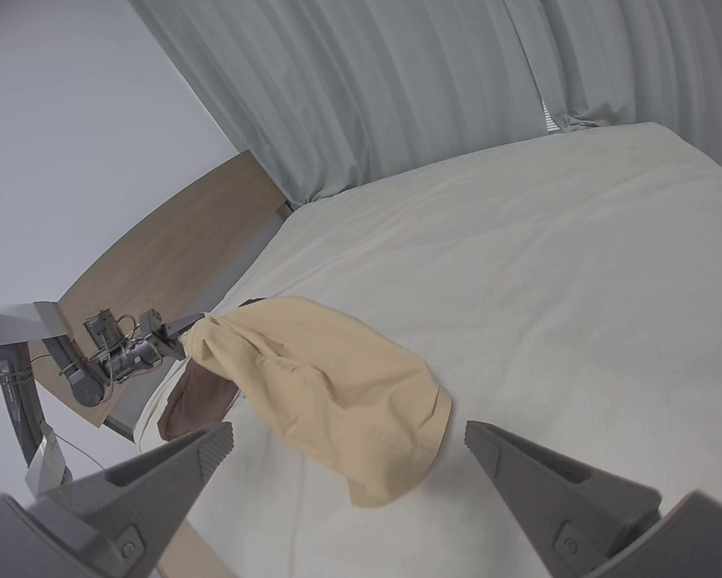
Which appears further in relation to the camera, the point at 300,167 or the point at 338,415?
the point at 300,167

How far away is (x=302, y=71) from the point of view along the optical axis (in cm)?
94.3

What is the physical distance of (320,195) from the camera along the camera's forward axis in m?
1.427

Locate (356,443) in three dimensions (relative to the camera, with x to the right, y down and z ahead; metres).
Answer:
(-0.004, 0.163, 0.238)

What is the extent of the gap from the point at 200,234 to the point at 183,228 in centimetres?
8.9

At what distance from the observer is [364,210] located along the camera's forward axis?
99.8 centimetres

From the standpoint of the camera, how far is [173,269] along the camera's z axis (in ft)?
2.962

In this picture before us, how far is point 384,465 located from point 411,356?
123mm

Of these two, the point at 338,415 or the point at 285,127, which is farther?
the point at 285,127

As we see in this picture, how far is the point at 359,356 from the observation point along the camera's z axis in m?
0.317

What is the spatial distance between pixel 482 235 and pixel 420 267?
6.57 inches

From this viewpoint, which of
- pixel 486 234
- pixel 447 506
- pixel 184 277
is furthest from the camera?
pixel 184 277

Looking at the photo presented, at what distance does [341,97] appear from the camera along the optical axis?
1.021m

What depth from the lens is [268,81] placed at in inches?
39.36

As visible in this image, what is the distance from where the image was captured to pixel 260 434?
0.423 meters

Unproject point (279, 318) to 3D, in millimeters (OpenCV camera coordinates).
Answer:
(-131, 47, 388)

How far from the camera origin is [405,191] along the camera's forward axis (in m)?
0.963

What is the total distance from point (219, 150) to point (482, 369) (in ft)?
5.271

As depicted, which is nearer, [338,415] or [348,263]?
[338,415]

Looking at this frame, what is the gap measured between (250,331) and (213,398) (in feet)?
0.969

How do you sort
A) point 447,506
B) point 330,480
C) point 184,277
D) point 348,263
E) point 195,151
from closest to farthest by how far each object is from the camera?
point 447,506 → point 330,480 → point 348,263 → point 184,277 → point 195,151

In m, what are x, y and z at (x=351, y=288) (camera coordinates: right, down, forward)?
(-0.024, -0.001, 0.637)

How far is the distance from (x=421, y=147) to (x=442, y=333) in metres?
1.017
